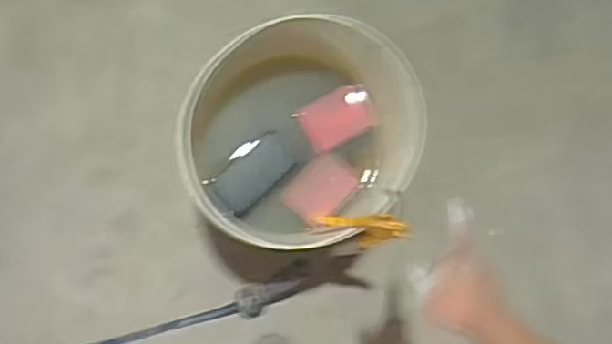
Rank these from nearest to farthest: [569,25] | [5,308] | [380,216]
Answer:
1. [380,216]
2. [5,308]
3. [569,25]

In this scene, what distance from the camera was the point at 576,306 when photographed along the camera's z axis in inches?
45.17

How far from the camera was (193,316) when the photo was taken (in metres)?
1.105

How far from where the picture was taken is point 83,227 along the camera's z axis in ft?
3.618

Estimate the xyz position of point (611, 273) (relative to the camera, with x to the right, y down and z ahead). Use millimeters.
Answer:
(549, 183, 1148)

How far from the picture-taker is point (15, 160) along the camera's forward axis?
108.7 cm

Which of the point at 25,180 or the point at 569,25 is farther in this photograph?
the point at 569,25

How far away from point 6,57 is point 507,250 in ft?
3.120

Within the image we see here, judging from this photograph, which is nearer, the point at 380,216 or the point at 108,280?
the point at 380,216

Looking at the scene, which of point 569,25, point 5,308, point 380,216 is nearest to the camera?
point 380,216

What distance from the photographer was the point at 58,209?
1.096 m

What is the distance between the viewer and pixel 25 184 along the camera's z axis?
3.570 feet

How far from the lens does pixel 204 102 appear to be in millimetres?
916

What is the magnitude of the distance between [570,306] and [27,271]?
37.56 inches

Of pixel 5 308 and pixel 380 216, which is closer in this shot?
pixel 380 216

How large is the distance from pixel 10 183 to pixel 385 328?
0.703 meters

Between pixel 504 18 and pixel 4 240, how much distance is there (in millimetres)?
1014

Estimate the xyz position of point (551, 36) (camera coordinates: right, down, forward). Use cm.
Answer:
(49.6, -27.4, 129.2)

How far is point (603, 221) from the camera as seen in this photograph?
1110 mm

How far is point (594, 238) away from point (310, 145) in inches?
21.44

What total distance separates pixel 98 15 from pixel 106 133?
8.16 inches

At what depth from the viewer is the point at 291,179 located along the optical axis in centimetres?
97.7

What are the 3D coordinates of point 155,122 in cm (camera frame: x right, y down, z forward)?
(-27.0, -8.9, 114.4)
